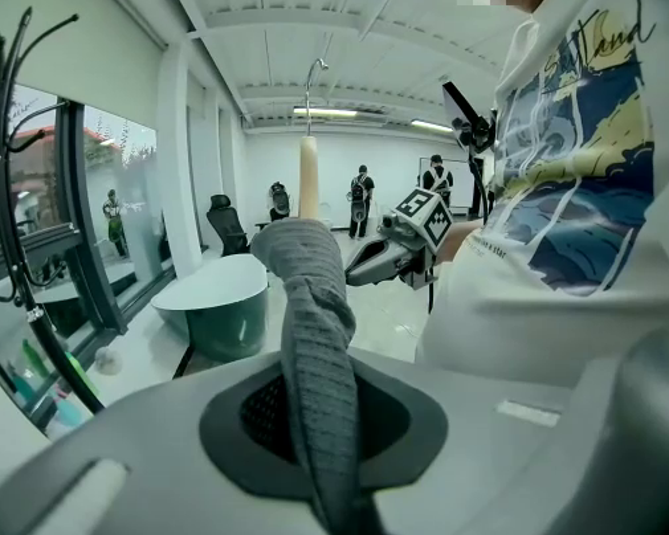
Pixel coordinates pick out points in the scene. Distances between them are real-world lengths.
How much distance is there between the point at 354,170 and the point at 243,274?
3.812m

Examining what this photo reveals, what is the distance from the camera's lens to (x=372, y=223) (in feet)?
15.051

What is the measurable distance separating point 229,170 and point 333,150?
2417 millimetres

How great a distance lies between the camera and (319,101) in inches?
106.59

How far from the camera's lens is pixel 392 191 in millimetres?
4767

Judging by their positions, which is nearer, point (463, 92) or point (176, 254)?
point (176, 254)

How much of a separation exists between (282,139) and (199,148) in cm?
234.6

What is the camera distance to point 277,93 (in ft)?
7.997

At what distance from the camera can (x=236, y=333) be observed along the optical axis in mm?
1066

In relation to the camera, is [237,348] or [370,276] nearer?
[370,276]

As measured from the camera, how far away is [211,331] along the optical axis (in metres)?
0.999

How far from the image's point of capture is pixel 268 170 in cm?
393.0

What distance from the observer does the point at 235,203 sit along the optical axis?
2.959 metres

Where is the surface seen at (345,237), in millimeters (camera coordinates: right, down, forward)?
(237, -653, 4336)

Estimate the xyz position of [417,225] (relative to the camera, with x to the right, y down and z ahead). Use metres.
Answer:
(0.119, -0.058, 0.271)

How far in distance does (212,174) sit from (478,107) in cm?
502.8

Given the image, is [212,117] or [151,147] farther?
[212,117]
